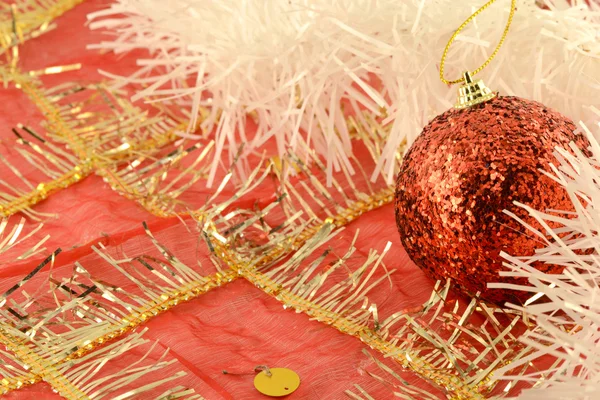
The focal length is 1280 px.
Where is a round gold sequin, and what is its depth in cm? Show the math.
Position in the image: (277, 382)
Edges: (254, 383), (299, 380)
Span in pixels = √((299 − 254)² + (383 − 380)²) = 45 px
Real span ≈ 1.3 cm
Distance from the camera = focal length × real span ÷ span in pixels = 1280 × 1.3 ÷ 45 = 37.0 cm
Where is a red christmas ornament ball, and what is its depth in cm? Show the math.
Position in the image: (481, 191)
Edges: (433, 277), (529, 101)
Span in pixels = √((529 − 433)² + (277 − 101)²) = 200 px
Real span ≈ 5.5 cm
Distance from the camera = focal length × real span ÷ span in pixels = 1280 × 5.5 ÷ 200 = 35.2 cm
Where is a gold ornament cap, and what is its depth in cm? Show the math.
Position in the image: (472, 93)
Edges: (454, 104), (489, 88)
Span in pixels = √((489 − 454)² + (104 − 88)²) = 38 px
Real span ≈ 1.1 cm
Distance from the camera = focal length × real span ÷ span in pixels = 1280 × 1.1 ÷ 38 = 37.1 cm
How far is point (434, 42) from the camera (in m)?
0.405
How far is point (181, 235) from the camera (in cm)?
41.7
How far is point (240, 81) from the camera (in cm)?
44.0
